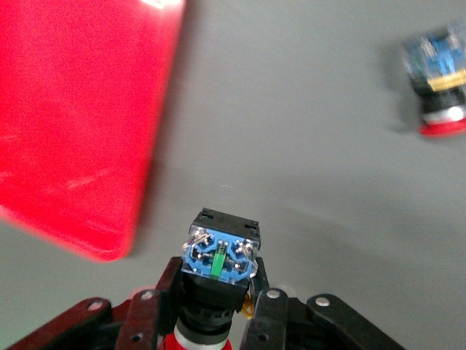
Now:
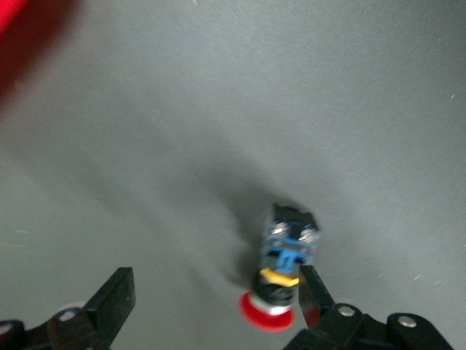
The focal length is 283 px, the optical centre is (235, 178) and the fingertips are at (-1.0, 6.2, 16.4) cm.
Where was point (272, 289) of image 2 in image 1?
[441, 98]
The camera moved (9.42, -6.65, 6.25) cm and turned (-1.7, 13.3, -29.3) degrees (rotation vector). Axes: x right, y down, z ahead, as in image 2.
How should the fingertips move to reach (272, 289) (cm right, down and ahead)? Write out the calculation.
Match in image 1: (441, 98)
Lens distortion: small
Corrected for the turn = (441, 98) rotated by (1.7, -13.3, 29.3) degrees = (369, 182)
Disparity in y = 182 − 289 = -107 px
Pixels from centre = 182 − 178 = 4 px
Depth = (focal length × move down − pixels from centre × move ahead) ÷ disparity = (283 × (-6.65) − 4 × 6.25) ÷ (-107) = (-1881.95 − 25) ÷ (-107) = -1906.95 ÷ (-107) = 17.8 cm
Right of the camera = (x − centre x) × depth ÷ focal length = (272 − 235) × 17.8 ÷ 283 = 2.3 cm
Down from the camera = (y − centre y) × depth ÷ focal length = (289 − 178) × 17.8 ÷ 283 = 7.0 cm
From the fingertips = (right, down, depth) − fingertips = (2.3, 7.0, 17.8) − (-1.0, 6.2, 16.4) = (3.3, 0.8, 1.4) cm
If I closed now, would that point be between the fingertips? maybe
